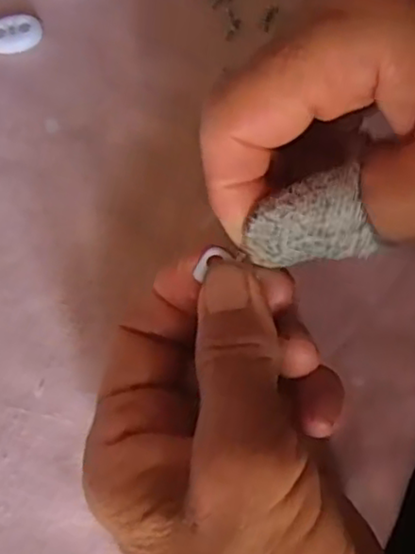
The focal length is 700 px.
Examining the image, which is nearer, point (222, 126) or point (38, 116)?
point (222, 126)

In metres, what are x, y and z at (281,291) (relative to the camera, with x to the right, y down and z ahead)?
(0.022, 0.004, 0.205)

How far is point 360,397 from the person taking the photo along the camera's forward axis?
0.235 meters

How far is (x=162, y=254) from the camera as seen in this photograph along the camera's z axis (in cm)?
25.2

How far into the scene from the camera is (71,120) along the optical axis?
0.277 meters

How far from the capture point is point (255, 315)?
19.1cm

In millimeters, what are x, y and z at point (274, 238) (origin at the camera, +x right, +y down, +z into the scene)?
(19, -11, 192)

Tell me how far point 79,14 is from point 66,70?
27 mm

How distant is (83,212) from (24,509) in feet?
0.347

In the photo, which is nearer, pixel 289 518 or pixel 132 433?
pixel 289 518

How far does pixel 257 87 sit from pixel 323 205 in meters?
0.035

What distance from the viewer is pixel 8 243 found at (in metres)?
0.264

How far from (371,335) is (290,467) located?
9.2cm

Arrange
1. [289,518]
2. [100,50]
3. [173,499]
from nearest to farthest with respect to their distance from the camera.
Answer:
1. [289,518]
2. [173,499]
3. [100,50]

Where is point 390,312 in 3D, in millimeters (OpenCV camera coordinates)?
(65, 13, 246)

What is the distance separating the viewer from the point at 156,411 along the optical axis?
19.9 cm

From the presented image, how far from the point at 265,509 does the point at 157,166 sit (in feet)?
0.487

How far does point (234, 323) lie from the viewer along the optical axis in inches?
7.46

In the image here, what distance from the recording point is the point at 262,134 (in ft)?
0.588

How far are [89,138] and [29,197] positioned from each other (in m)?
0.033

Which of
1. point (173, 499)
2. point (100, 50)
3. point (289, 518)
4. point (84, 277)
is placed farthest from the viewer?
point (100, 50)

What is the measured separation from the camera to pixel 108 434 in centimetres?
19.3

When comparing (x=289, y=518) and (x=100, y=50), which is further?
(x=100, y=50)
